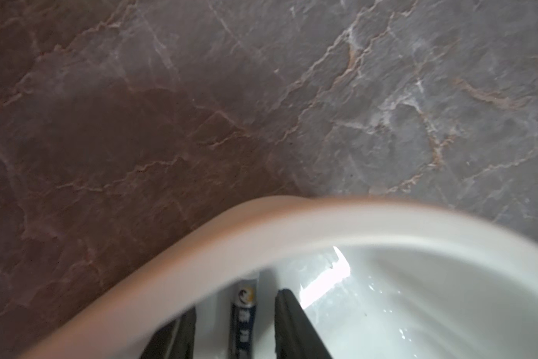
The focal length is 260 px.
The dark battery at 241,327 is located 0.009m from the end effector's fingertips.
